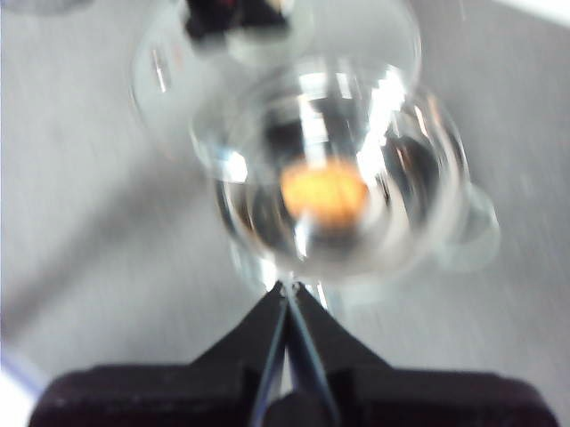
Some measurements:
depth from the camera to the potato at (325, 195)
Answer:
~16.7 inches
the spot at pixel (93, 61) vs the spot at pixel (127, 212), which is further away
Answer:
The spot at pixel (93, 61)
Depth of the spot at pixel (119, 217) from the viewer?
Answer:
~20.3 inches
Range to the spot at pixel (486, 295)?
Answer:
~18.0 inches
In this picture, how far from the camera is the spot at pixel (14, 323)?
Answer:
~18.7 inches
